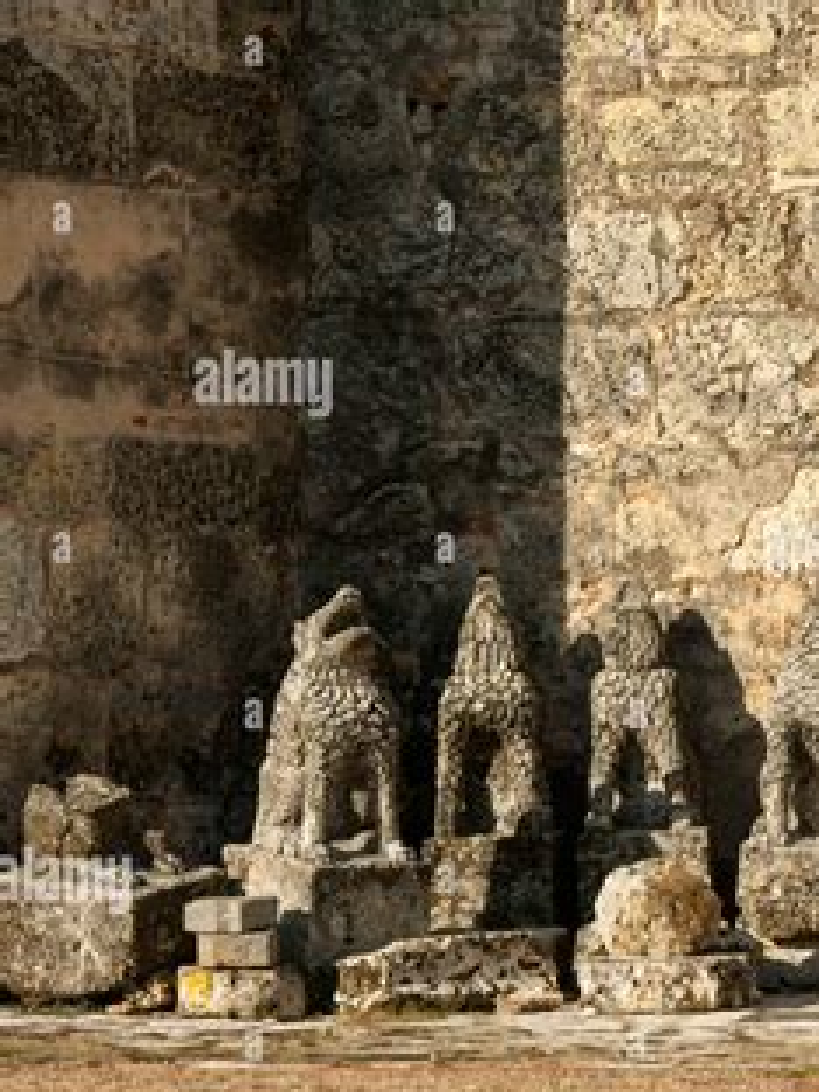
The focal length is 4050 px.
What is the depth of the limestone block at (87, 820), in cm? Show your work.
Endpoints: (21, 815), (137, 815)
Real size ≈ 34.7 cm
Apparent size = 137 − 21 = 116 px
Depth = focal length × real size / apparent size = 4050 × 34.7 / 116 = 1211.5 cm
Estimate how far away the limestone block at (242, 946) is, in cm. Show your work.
Endpoints: (195, 952), (279, 948)
Real size ≈ 23.8 cm
Apparent size = √((279 − 195)² + (952 − 948)²) = 84 px
Depth = focal length × real size / apparent size = 4050 × 23.8 / 84 = 1147.5 cm
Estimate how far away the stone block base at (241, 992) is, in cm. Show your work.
Endpoints: (176, 992), (306, 993)
Real size ≈ 36.9 cm
Apparent size = √((306 − 176)² + (993 − 992)²) = 130 px
Depth = focal length × real size / apparent size = 4050 × 36.9 / 130 = 1149.6 cm
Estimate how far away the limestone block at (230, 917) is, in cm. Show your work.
Endpoints: (183, 915), (278, 913)
Real size ≈ 26.9 cm
Apparent size = √((278 − 183)² + (915 − 913)²) = 95 px
Depth = focal length × real size / apparent size = 4050 × 26.9 / 95 = 1146.8 cm
